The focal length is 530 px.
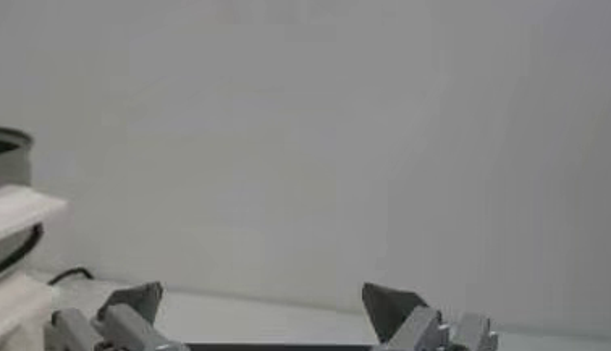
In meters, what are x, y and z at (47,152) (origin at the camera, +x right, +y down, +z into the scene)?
(-0.329, -0.029, 0.640)

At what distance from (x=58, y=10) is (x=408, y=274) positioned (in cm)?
50.8

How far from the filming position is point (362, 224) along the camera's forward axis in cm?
59.5

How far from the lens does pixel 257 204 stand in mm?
609

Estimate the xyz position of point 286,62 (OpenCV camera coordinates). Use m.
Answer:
(-0.021, -0.121, 0.569)

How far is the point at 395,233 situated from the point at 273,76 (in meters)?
0.215

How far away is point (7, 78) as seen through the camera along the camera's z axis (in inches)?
24.71

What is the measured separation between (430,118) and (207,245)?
0.292 m

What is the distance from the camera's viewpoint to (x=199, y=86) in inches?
23.22

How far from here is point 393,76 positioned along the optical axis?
1.823ft

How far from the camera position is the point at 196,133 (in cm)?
60.3

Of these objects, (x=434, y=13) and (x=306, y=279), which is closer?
(x=434, y=13)

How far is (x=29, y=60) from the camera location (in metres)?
0.618

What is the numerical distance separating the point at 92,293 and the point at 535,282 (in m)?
0.501

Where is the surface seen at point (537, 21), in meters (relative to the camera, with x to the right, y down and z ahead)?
(0.216, -0.145, 0.526)

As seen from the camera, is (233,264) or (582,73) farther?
(233,264)

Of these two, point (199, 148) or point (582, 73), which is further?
point (199, 148)

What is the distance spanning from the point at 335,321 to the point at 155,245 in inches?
9.25

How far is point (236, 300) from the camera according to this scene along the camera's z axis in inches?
24.85

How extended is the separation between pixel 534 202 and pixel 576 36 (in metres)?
0.164

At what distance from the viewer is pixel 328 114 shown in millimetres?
574
